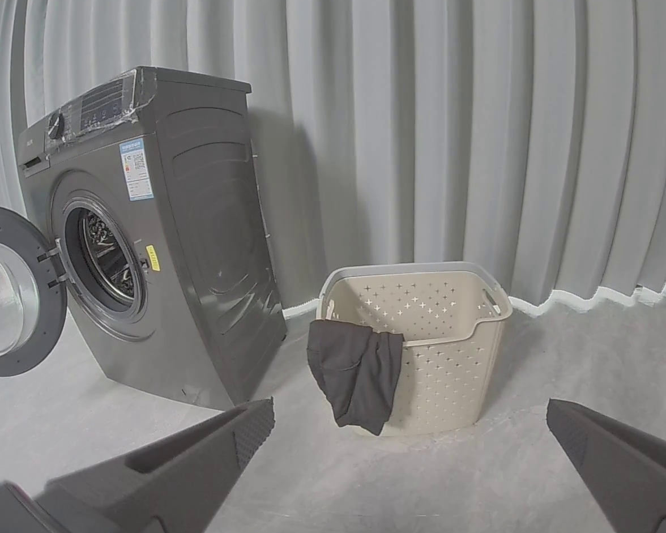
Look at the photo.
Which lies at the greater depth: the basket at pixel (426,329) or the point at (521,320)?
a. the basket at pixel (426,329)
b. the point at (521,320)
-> b.
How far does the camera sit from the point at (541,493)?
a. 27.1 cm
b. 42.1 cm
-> b.
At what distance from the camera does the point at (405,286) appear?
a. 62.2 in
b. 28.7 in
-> b.
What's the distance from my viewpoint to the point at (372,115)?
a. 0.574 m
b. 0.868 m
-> b.
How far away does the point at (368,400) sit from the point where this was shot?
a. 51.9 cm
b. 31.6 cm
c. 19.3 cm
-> a.
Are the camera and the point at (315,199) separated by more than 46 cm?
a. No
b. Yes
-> b.
